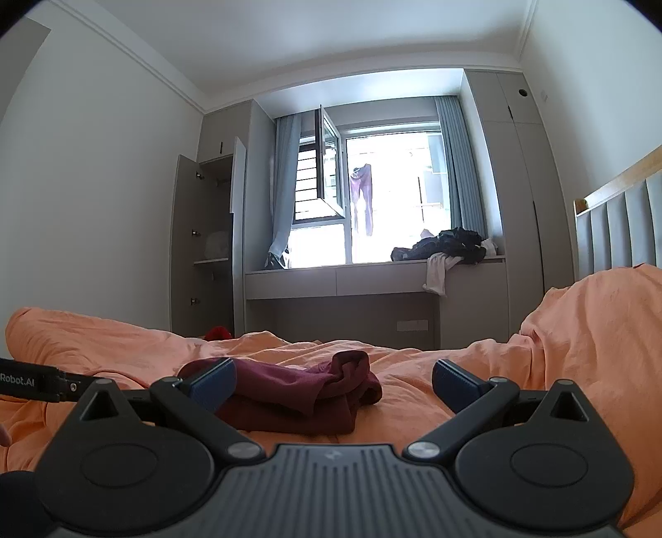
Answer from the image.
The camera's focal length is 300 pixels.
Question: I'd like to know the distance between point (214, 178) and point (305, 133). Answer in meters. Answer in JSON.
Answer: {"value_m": 0.95}

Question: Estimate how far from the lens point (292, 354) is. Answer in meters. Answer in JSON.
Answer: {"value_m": 0.78}

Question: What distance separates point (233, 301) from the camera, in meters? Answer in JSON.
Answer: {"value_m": 1.95}

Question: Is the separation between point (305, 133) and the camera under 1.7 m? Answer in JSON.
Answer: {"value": false}

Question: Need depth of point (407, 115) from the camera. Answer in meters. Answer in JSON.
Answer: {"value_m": 2.43}

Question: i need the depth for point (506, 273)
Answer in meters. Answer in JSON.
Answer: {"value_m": 1.72}

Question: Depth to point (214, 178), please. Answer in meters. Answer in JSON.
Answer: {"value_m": 2.53}

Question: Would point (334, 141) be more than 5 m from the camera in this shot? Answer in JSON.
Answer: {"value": false}

